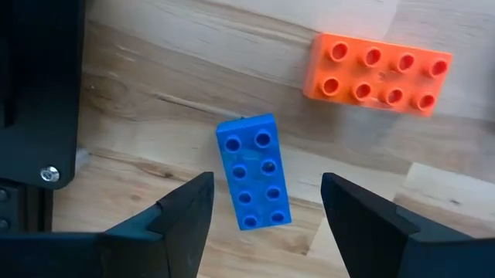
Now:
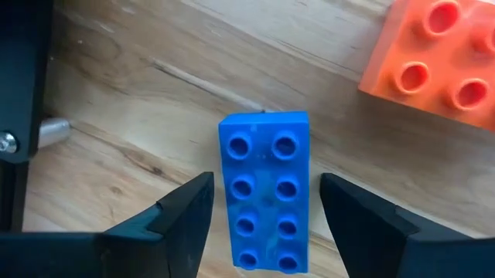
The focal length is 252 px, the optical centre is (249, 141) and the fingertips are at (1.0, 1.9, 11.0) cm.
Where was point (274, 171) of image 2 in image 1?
[258, 157]
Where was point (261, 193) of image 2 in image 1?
[252, 173]
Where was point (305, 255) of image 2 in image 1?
[288, 209]
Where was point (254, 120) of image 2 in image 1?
[240, 125]
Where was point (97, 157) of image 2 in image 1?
[115, 174]
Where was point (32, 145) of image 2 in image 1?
[71, 173]
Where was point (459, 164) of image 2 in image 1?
[372, 132]
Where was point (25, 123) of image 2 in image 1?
[67, 156]
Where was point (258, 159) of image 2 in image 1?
[247, 151]
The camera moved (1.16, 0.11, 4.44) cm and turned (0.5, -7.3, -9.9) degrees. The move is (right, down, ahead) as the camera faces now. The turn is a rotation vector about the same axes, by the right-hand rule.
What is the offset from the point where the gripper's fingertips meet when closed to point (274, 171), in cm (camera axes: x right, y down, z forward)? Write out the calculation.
In image 1: (258, 157)
Lens distortion: small
With the camera's turn undone = (258, 157) rotated by (-0.5, 7.3, 9.9) degrees = (287, 164)
Shift in x = 287 - 274 = 13 px
Pixels from centre = 287 - 249 = 38 px
Depth = (focal length * move right - pixels from centre * move ahead) / shift = (252 * 1.16 - 38 * 4.44) / 13 = (292.32 - 168.72) / 13 = 123.6 / 13 = 9.5 cm
Right of the camera = (x - centre x) * depth / focal length = (274 - 249) * 9.5 / 252 = 0.9 cm
Down from the camera = (y - centre y) * depth / focal length = (171 - 141) * 9.5 / 252 = 1.1 cm
Offset = (right, down, depth) - fingertips = (0.9, 1.1, 9.5) - (1.0, 1.9, 11.0) = (-0.1, -0.8, -1.5) cm
Would the fingertips close on that exact spot? maybe
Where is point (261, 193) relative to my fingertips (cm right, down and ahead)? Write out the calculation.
In image 1: (252, 173)
Lens distortion: small
With the camera's turn undone = (252, 173) rotated by (-0.5, 7.3, 9.9) degrees = (278, 178)
Shift in x = 278 - 261 = 17 px
Pixels from centre = 278 - 249 = 29 px
Depth = (focal length * move right - pixels from centre * move ahead) / shift = (252 * 1.16 - 29 * 4.44) / 17 = (292.32 - 128.76) / 17 = 163.56 / 17 = 9.6 cm
Right of the camera = (x - centre x) * depth / focal length = (261 - 249) * 9.6 / 252 = 0.5 cm
Down from the camera = (y - centre y) * depth / focal length = (193 - 141) * 9.6 / 252 = 2.0 cm
Offset = (right, down, depth) - fingertips = (0.5, 2.0, 9.6) - (1.0, 1.9, 11.0) = (-0.5, 0.1, -1.4) cm
Would the fingertips close on that exact spot? yes
